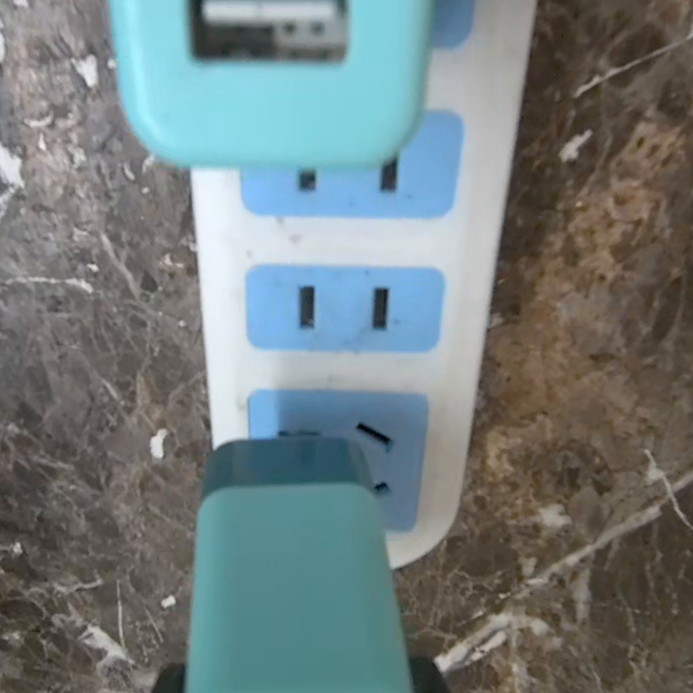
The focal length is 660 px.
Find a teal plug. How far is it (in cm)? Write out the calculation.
Pixel: (297, 689)
Edges: (187, 675), (409, 675)
Size in pixels = 409 - 187 = 222 px
Actual size ~ 2.4 cm
Distance from the camera = focal length * actual size / size in pixels = 660 * 2.4 / 222 = 7.1 cm
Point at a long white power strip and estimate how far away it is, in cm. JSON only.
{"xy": [475, 76], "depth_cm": 9.5}
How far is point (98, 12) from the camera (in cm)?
12.0
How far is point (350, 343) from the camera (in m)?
0.12
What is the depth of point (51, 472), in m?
0.17
